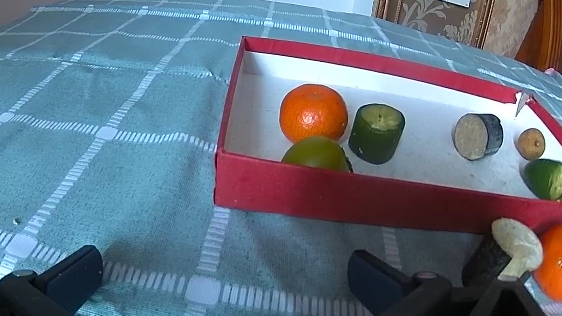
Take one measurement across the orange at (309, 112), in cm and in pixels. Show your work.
Real size ≈ 4.2 cm
Edge pixels: (279, 114), (346, 110)
Size in the image = √((346 − 279)² + (114 − 110)²) = 67 px
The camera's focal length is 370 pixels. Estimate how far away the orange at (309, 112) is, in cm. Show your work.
Depth = focal length × real size / size in the image = 370 × 4.2 / 67 = 23.2 cm
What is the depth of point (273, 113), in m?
0.272
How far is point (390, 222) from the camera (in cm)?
18.2
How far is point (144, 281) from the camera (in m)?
0.149
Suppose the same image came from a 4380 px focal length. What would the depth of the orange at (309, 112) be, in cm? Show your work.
Depth = focal length × real size / size in the image = 4380 × 4.2 / 67 = 274.6 cm
